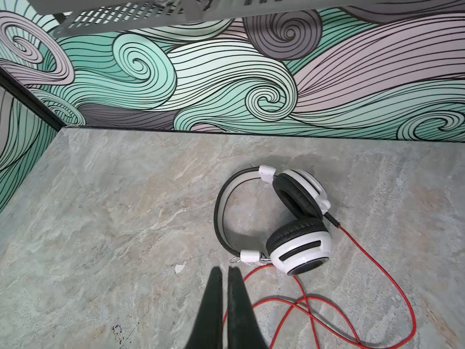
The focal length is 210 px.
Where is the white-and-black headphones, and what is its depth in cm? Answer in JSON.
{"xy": [298, 245], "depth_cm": 30.1}
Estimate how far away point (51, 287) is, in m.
0.44
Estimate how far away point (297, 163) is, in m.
0.47
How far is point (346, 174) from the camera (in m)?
0.44
